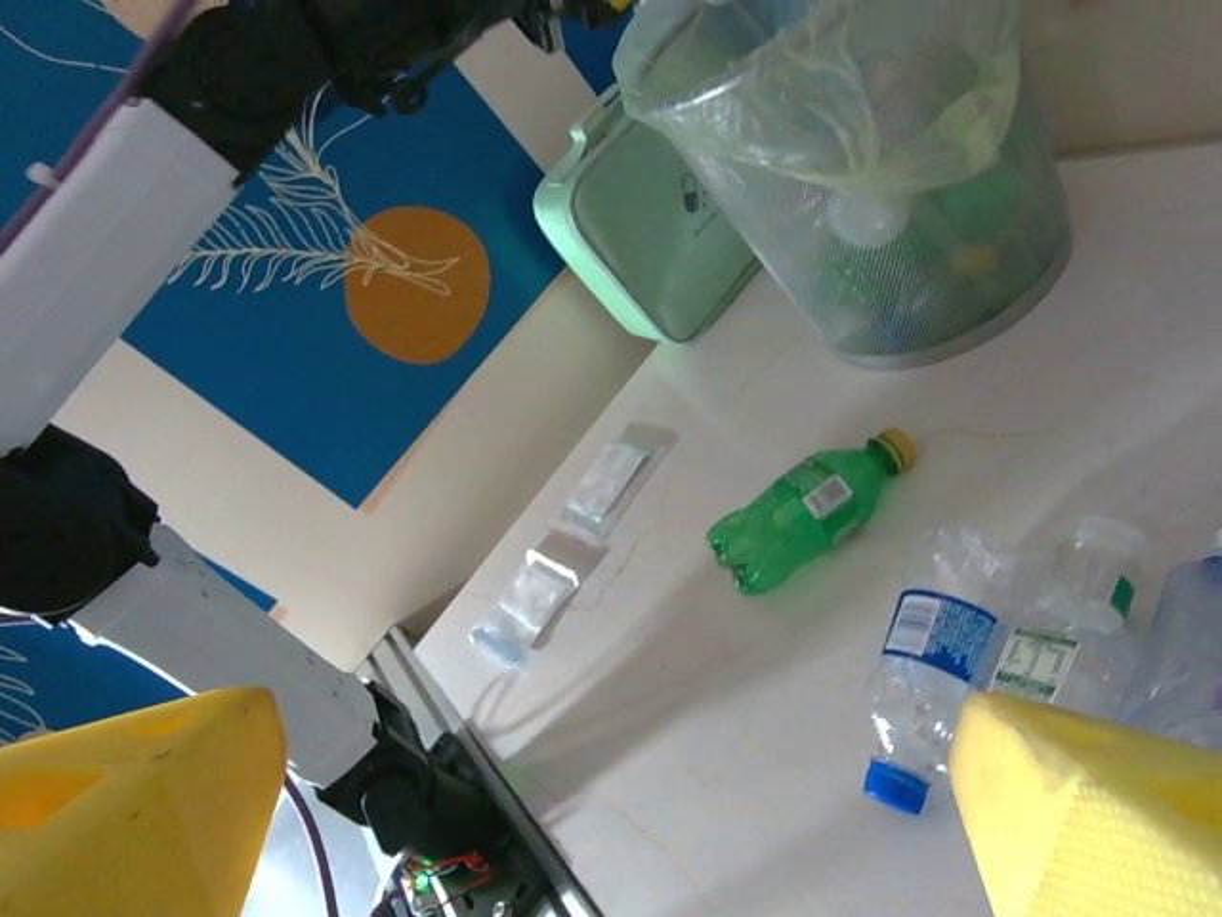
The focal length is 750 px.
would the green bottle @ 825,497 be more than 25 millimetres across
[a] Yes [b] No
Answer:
a
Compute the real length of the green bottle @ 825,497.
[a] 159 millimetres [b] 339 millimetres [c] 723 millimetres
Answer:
a
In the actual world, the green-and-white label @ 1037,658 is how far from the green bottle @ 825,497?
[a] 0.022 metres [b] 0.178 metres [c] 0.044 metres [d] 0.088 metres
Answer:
b
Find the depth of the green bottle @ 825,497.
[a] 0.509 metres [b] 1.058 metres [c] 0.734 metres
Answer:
a
